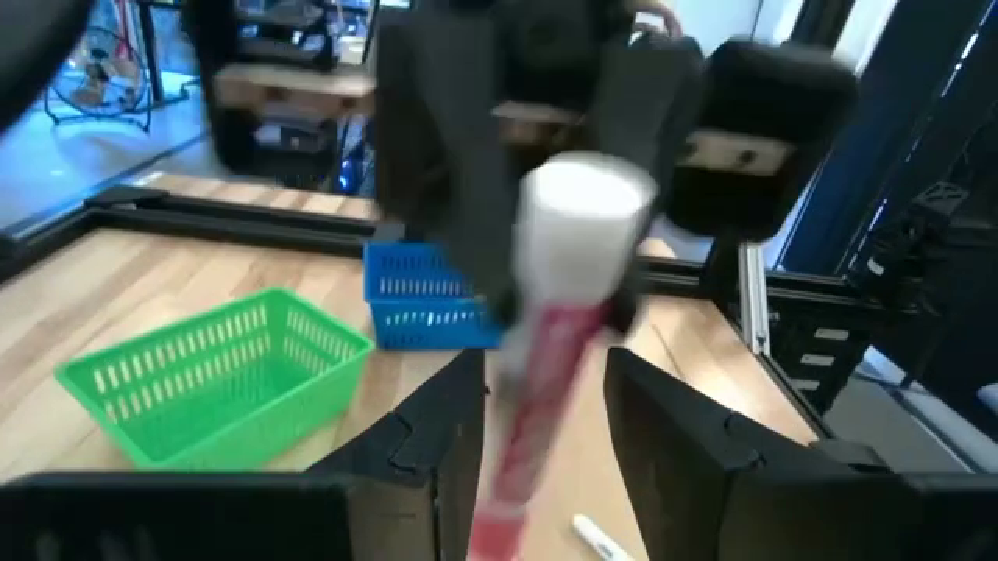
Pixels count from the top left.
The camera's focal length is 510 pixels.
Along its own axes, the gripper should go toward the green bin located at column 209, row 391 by 22.4 centimetres to the left and 14.2 centimetres down.
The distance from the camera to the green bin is 36.6 centimetres.
